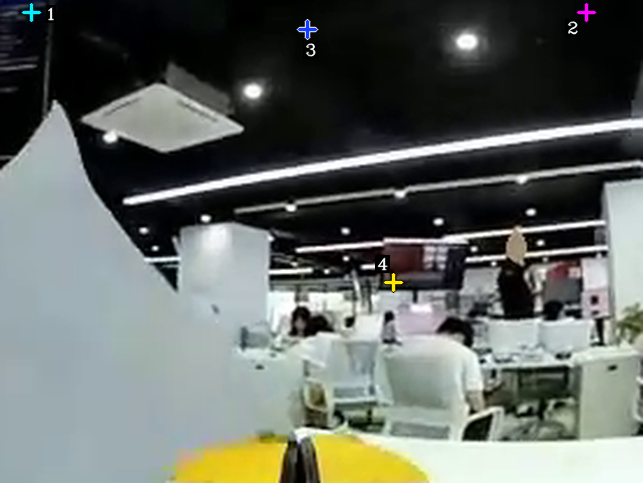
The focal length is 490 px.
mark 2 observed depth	2.6 m
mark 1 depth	0.6 m
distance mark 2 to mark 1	3.2 m
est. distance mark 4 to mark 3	1.7 m
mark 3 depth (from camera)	3.0 m
